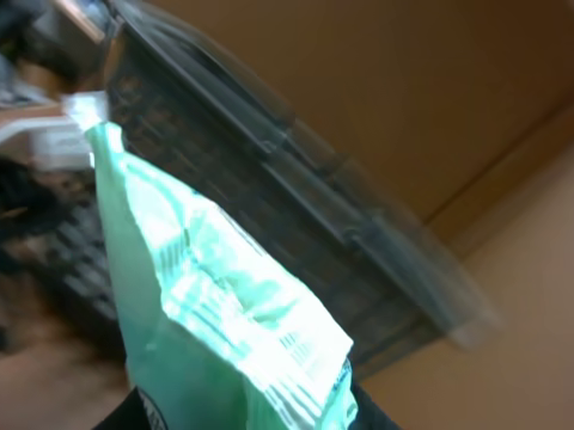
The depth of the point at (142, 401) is 61 mm.
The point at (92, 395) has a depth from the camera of 350 mm.
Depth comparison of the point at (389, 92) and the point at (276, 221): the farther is the point at (389, 92).
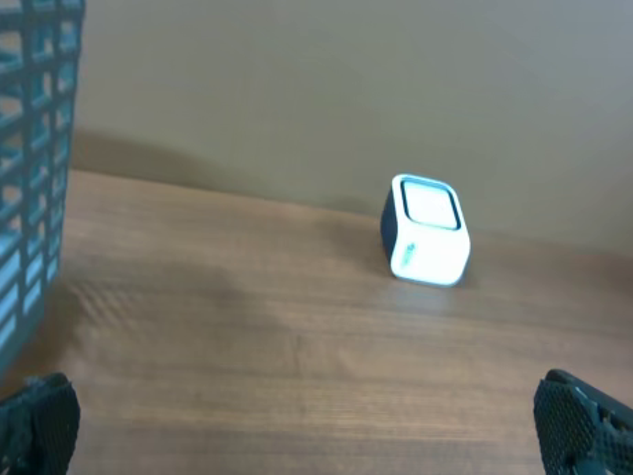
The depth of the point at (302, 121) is 591 mm.
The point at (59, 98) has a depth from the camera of 256 mm.
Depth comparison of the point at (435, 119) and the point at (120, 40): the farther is the point at (435, 119).
